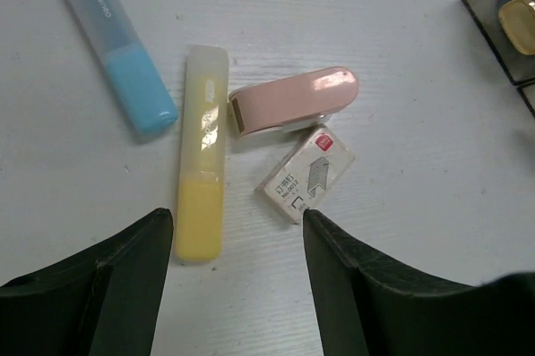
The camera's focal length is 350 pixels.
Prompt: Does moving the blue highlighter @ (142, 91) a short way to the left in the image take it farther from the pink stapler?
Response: yes

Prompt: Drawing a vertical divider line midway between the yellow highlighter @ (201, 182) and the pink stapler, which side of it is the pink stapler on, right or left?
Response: right

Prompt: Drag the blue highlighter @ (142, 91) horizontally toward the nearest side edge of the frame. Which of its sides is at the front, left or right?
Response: left

